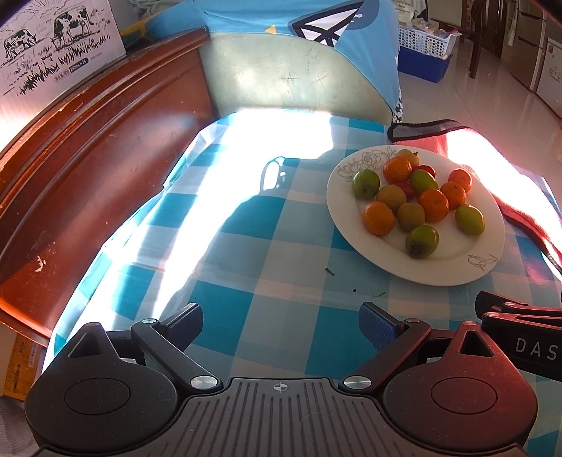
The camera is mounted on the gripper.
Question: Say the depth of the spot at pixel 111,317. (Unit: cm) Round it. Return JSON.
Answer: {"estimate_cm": 22}

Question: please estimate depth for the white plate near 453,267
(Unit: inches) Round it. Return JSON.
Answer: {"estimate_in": 8}

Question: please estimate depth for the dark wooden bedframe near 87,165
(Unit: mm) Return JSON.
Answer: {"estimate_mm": 209}

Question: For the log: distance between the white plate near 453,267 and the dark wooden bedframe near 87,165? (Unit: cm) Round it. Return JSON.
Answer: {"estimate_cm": 37}

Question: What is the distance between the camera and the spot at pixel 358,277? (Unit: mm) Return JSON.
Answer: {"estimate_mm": 216}

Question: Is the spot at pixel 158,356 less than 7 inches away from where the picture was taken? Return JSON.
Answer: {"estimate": true}

